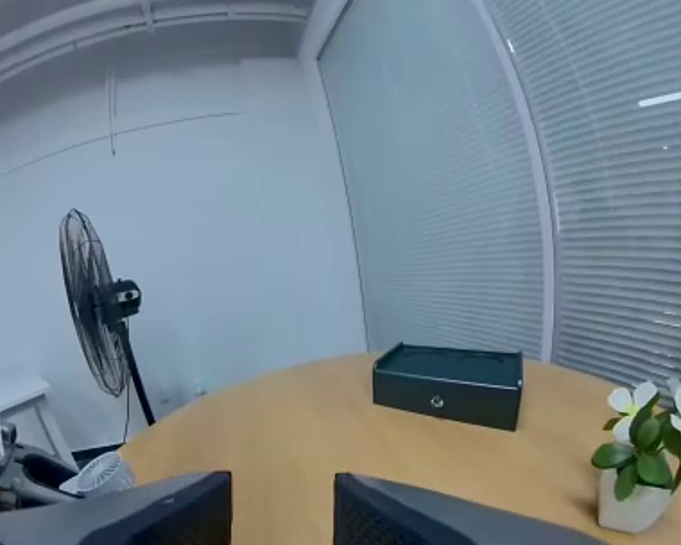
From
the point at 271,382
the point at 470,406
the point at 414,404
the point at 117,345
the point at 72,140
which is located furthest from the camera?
the point at 72,140

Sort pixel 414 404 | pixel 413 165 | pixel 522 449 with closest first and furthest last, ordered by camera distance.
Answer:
1. pixel 522 449
2. pixel 414 404
3. pixel 413 165

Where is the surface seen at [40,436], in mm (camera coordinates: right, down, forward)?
(-1448, 716, 654)

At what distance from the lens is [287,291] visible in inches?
67.72

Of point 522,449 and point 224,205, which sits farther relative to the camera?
point 224,205

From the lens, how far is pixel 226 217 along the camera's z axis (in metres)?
1.64

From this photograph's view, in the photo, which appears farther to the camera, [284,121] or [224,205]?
[284,121]

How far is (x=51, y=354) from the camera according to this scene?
3.768ft

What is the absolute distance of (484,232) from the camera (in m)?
0.90

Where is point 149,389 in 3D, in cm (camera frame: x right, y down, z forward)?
(-126.0, 73.7, 139.6)

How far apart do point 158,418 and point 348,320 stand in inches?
59.09

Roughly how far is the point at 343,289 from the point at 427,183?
0.90 metres

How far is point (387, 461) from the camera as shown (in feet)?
1.02

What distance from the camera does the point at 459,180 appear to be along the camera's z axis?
0.96 meters

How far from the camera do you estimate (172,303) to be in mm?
1491

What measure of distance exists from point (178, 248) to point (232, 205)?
0.43 metres

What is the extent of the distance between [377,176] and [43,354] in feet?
7.86

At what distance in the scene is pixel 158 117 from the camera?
1540 millimetres

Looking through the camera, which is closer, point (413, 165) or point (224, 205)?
point (413, 165)

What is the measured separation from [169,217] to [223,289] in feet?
1.89

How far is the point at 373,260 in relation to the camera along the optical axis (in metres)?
1.56

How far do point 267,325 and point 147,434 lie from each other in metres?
1.28

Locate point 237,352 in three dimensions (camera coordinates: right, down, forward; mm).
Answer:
(-661, 502, 1607)
